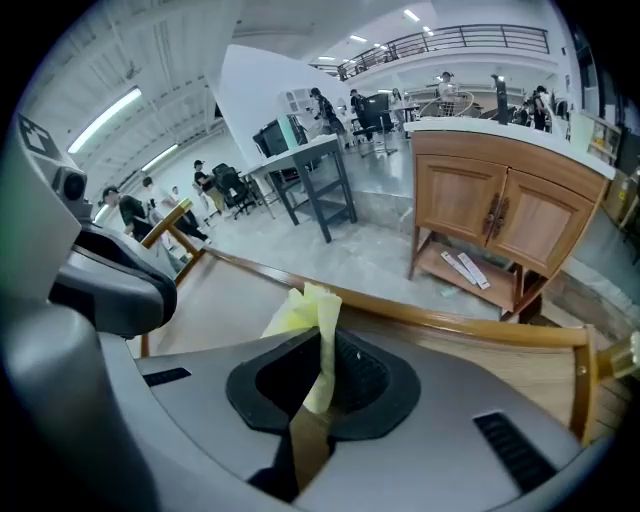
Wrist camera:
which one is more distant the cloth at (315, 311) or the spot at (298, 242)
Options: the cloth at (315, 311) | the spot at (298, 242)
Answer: the spot at (298, 242)
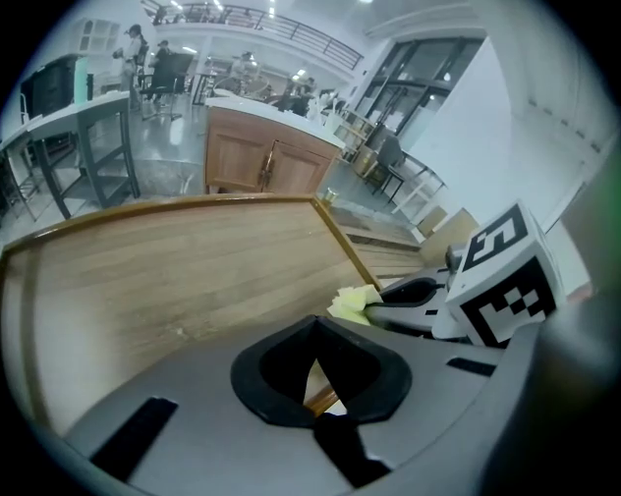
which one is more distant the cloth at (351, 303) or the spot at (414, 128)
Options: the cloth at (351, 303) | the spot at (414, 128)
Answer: the spot at (414, 128)
